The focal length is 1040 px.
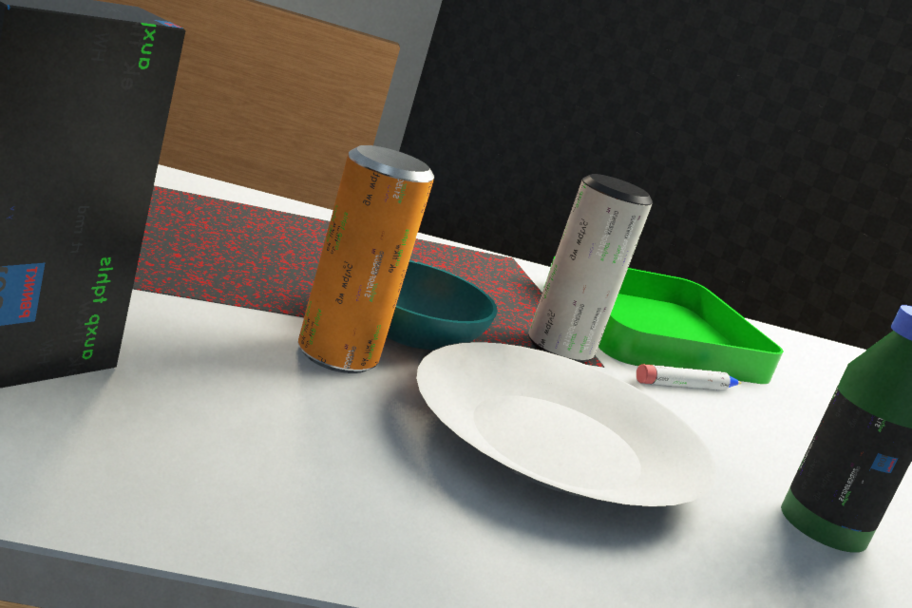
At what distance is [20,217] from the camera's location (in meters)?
0.48

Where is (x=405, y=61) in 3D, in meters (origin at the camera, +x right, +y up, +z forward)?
(-0.190, 0.909, 3.885)

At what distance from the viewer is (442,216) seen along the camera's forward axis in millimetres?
3903

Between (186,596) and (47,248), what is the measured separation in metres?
0.18

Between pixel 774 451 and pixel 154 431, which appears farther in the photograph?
pixel 774 451

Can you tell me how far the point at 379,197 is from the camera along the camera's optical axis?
600 millimetres

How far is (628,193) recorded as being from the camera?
73.1cm

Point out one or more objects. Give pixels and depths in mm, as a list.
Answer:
- marker [684,377]: 789 mm
- can [364,258]: 613 mm

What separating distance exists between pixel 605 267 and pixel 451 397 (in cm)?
17.8

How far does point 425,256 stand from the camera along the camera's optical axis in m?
0.91

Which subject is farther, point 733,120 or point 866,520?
point 733,120

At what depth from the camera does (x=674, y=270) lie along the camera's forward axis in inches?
125.10

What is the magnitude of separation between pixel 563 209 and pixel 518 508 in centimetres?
297.7

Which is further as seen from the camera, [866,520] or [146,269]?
[146,269]

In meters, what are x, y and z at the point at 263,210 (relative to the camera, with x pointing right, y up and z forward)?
(-0.165, 0.080, 0.892)

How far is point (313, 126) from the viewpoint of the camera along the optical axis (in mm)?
2176

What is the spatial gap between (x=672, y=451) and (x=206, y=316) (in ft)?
1.00

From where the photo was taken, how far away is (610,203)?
728 mm
